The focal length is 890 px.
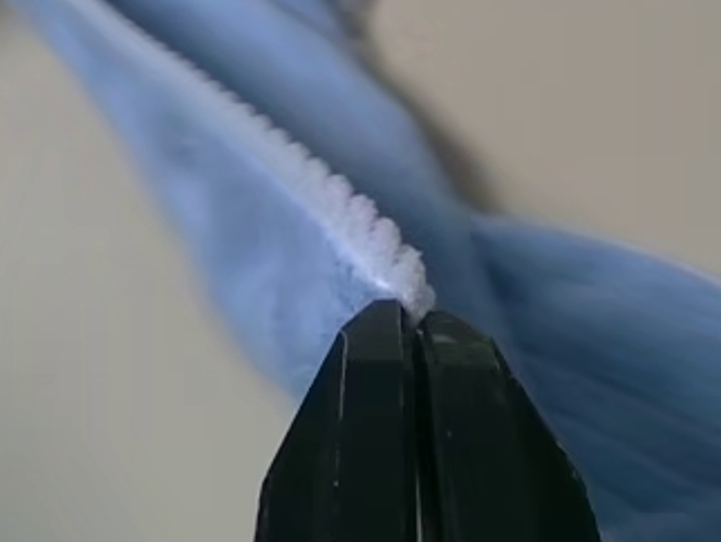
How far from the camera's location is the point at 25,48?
448 millimetres

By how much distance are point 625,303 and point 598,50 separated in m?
0.11

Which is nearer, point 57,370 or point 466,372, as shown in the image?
point 466,372

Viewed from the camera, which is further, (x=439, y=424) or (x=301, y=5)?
(x=301, y=5)

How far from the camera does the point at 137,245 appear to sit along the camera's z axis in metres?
0.35

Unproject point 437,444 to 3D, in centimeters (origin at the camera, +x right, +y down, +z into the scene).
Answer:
(0.8, 1.8, 9.5)

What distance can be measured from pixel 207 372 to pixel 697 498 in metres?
0.16

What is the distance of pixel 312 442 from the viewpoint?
3.84 inches

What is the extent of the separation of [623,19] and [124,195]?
0.20 meters

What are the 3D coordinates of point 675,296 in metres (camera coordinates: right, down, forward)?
(0.081, 0.007, 0.233)

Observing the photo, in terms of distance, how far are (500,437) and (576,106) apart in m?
0.22

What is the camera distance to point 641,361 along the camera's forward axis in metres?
0.22

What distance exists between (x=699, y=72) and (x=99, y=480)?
23.8cm

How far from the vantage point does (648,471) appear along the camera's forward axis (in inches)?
8.30

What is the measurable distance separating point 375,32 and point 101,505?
20.3 cm

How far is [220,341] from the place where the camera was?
0.31 m

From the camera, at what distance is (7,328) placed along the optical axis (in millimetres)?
354

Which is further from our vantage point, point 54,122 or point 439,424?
point 54,122

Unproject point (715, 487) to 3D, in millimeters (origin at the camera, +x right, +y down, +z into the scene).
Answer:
(80, 49, 205)

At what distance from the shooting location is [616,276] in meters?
0.24

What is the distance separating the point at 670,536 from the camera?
203mm
